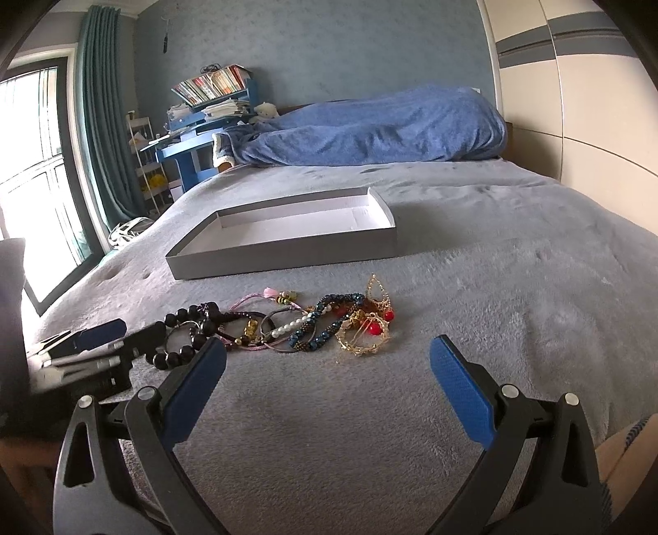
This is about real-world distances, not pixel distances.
| point (333, 468) ↔ point (242, 108) distance | 66.3 in |
| point (407, 202) / point (272, 279) distance | 12.0 in |
| depth offset point (407, 202) relative to point (420, 287) | 8.7 in |
